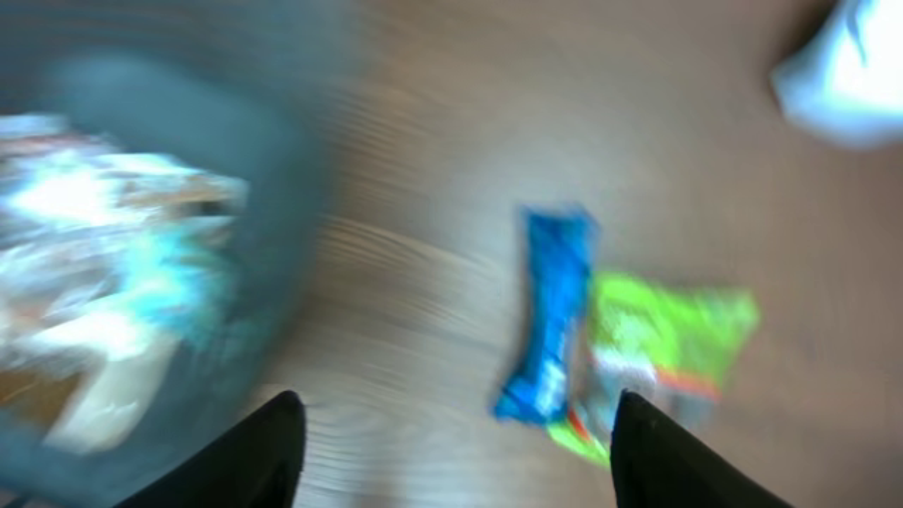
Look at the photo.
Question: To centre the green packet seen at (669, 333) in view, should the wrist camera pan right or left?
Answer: right

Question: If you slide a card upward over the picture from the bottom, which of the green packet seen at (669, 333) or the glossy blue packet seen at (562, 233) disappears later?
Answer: the glossy blue packet

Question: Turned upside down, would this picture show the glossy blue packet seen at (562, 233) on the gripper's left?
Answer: yes

